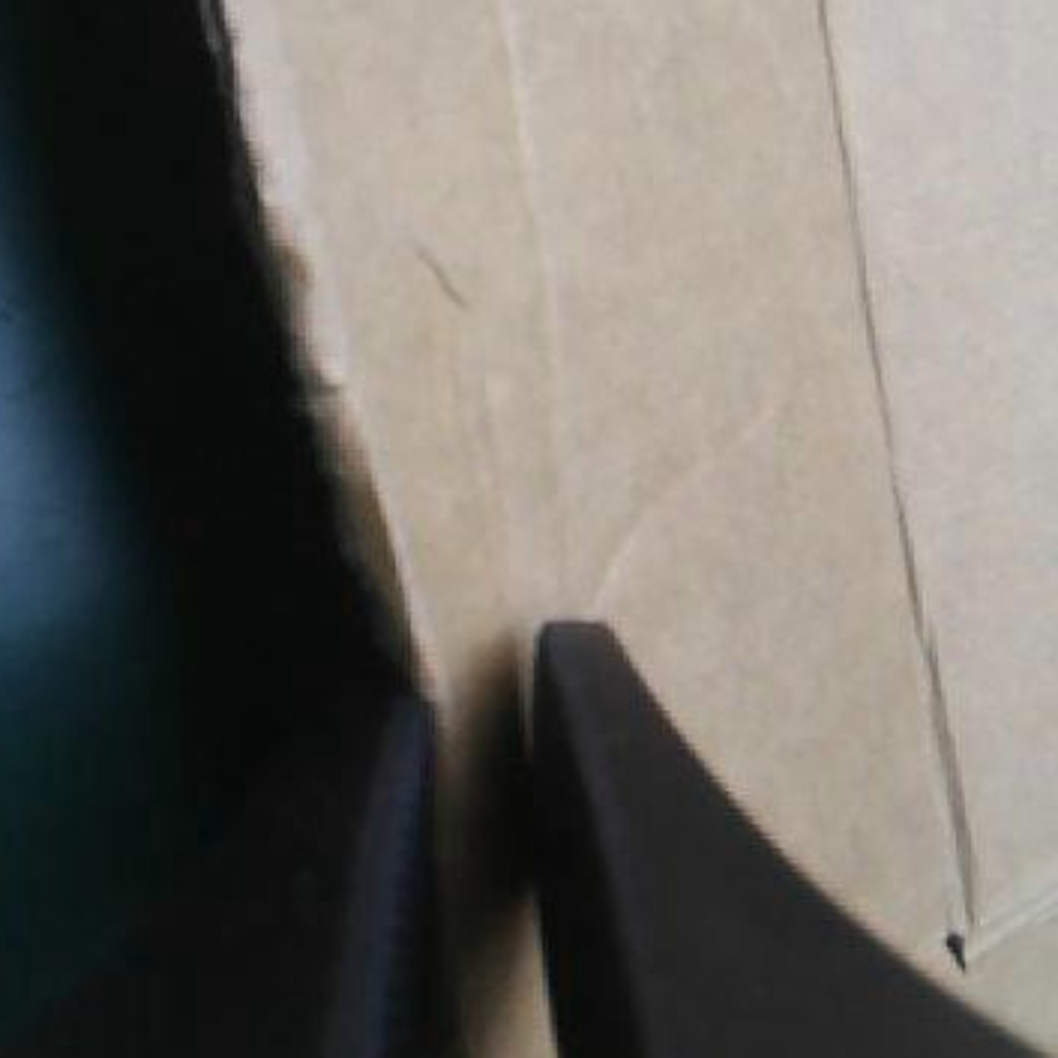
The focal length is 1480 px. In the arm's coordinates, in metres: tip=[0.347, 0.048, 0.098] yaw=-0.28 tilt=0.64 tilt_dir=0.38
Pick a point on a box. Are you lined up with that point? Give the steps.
Box: at (1023, 154)
Where the gripper would land, going straight down: (358, 686)
Gap right in the image ≈ 0.101 m
Gap up in the image ≈ 0.056 m
Image right, in the arm's axes = (cos(yaw), sin(yaw)) = (cos(-0.28), sin(-0.28)) = (0.961, -0.276)
Image up, in the arm's axes = (-sin(yaw), cos(yaw)) = (0.276, 0.961)
Move = gap right × image right + gap up × image up = 0.101 × (0.961, -0.276) + 0.056 × (0.276, 0.961) = (0.113, 0.026) m
New position = tip + move = (0.347, 0.048) + (0.113, 0.026) = (0.460, 0.074) m
Length of the move = √(0.113² + 0.026²) = 0.116 m
Lined up (within 0.02 m)? 0.116 ≥ 0.02, so no
